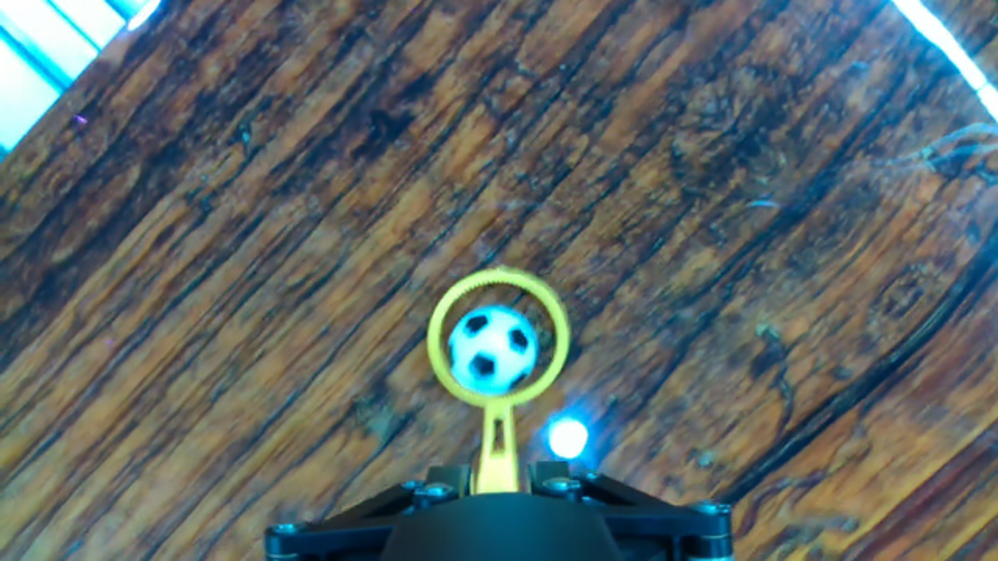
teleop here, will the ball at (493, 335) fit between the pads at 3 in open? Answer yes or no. yes
